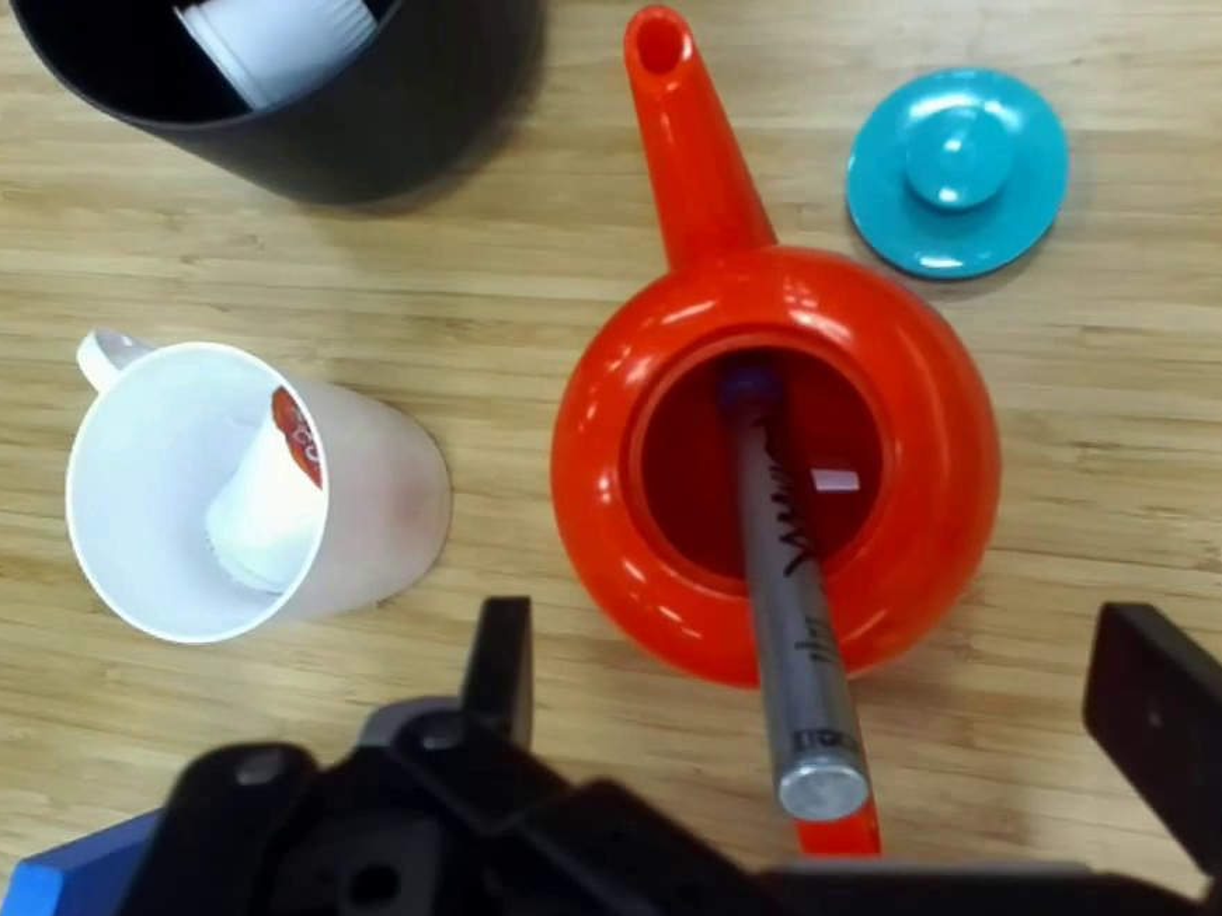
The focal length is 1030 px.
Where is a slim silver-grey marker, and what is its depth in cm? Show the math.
Position in the image: (789, 577)
Opposite edges: (752, 620), (827, 607)
Span in pixels = sqrt((827 - 752)^2 + (620 - 607)^2) = 76 px
True span: about 1.3 cm
Distance from the camera = focal length * true span / span in pixels = 1030 * 1.3 / 76 = 17.6 cm
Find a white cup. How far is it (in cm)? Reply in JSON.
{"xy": [270, 519], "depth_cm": 27.6}
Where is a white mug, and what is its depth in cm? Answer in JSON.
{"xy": [375, 507], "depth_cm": 26.4}
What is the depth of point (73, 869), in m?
0.250
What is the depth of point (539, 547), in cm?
31.3
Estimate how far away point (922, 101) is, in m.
0.275
